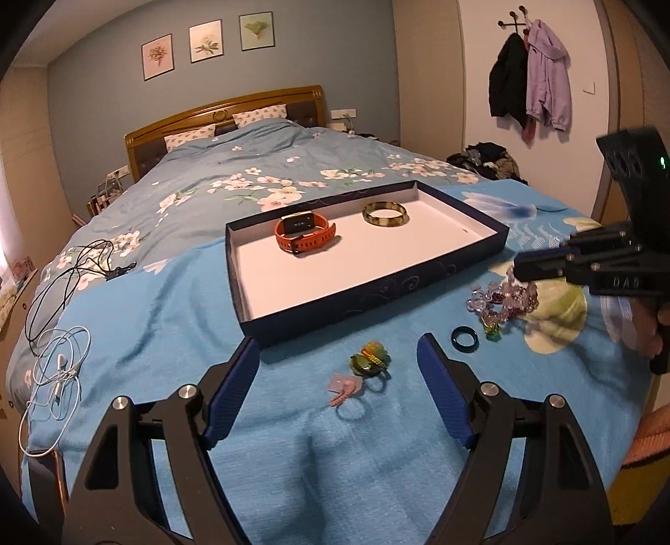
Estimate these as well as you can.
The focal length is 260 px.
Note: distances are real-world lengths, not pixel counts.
Kindly provide the distance between the spot at pixel (297, 81) and the spot at pixel (470, 146). No need to be exact.
Answer:
Roughly 1562 millimetres.
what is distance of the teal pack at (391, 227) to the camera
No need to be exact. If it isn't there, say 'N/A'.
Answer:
N/A
Find the dark blue tray. Give the pixel, then the depth in mm. If it isn't there, say 'N/A'.
Answer:
(377, 302), 211 millimetres
Tell me how far into the scene the spot at pixel (271, 340) sits, measured from the camera. No need to be exact.
Answer:
Depth: 185 millimetres.
